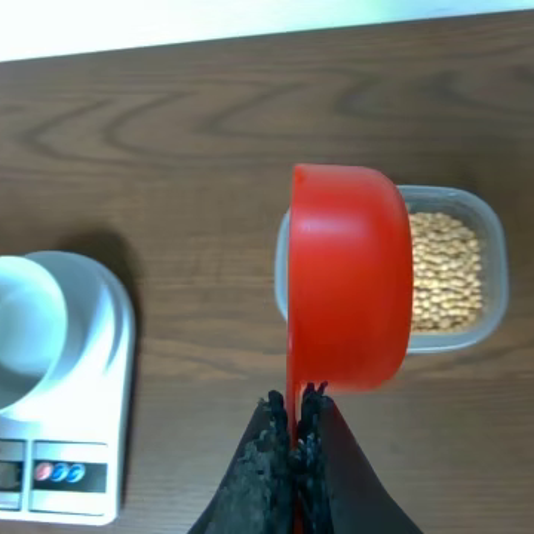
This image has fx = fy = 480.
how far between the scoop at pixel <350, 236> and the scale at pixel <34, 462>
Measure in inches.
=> 15.7in
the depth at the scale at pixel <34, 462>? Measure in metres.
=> 0.392m
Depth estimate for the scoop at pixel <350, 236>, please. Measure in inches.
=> 4.0in
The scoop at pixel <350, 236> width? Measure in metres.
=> 0.026m
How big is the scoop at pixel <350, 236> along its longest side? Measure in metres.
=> 0.052m
